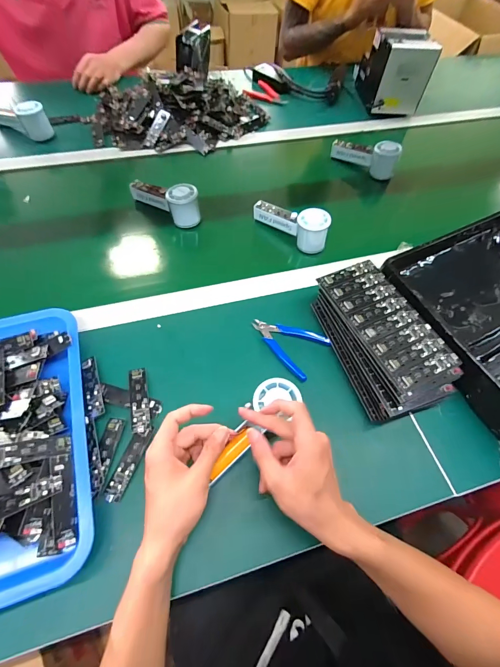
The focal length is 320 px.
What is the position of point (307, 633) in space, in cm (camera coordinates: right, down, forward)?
(7.3, 38.2, 40.4)

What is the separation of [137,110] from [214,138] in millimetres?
187

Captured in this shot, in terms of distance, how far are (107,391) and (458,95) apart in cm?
172.2

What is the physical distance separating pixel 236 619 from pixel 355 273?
20.48 inches

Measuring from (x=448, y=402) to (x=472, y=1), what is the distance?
212.8 cm

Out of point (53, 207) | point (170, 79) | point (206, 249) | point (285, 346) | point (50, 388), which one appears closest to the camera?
point (50, 388)

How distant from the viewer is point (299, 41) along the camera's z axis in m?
0.98

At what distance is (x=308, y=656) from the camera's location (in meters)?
0.37

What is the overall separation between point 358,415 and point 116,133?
2.619 ft

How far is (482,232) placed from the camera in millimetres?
560

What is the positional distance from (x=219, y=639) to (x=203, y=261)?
636mm

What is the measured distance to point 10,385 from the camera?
39.4 centimetres

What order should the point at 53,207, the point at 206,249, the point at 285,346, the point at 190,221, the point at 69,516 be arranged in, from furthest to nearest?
the point at 53,207 → the point at 206,249 → the point at 190,221 → the point at 285,346 → the point at 69,516

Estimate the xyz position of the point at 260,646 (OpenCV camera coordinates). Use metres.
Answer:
(0.014, 0.424, 0.430)

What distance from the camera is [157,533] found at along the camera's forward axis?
285 mm

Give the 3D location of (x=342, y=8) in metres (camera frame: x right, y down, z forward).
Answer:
(0.272, -0.956, 0.932)

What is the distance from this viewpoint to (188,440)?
347mm

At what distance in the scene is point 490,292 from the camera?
19.87 inches

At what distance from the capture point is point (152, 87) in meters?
0.74

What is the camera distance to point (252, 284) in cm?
54.8

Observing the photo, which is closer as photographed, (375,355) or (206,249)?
(375,355)

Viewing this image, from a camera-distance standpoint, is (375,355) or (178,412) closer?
(178,412)

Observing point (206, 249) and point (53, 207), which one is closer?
point (206, 249)
